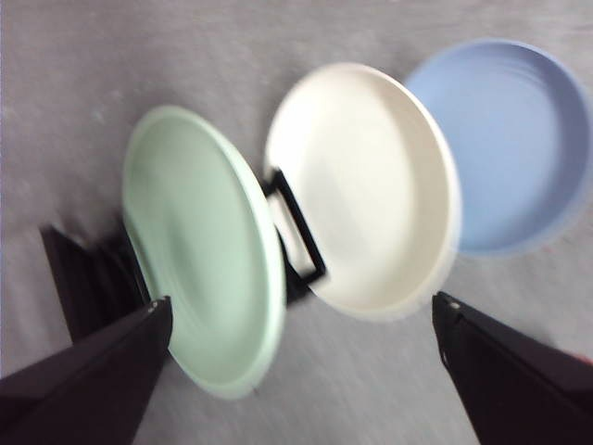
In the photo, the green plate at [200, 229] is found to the left of the gripper.
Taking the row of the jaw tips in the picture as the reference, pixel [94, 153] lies above it.
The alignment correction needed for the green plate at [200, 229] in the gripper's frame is 8cm to the left and 4cm down.
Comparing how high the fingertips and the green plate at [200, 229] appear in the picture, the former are lower.
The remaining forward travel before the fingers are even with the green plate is 18cm.
